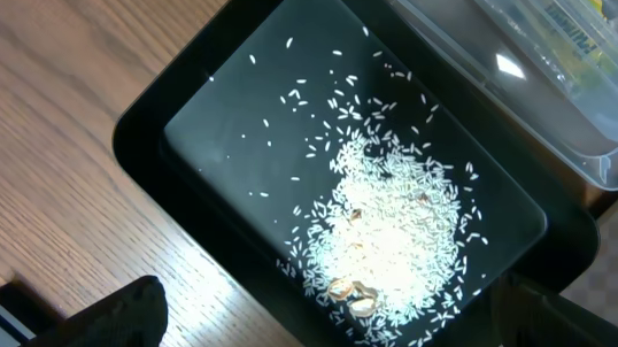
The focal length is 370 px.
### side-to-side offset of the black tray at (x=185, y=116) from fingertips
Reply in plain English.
Roughly 10.1 centimetres to the left for the black tray at (x=185, y=116).

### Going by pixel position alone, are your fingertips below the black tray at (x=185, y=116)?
Yes.

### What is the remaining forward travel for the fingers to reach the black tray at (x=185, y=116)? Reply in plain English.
It's 18.5 centimetres.

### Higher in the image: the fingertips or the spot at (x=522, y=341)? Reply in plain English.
In the image, the fingertips appear higher than the spot at (x=522, y=341).

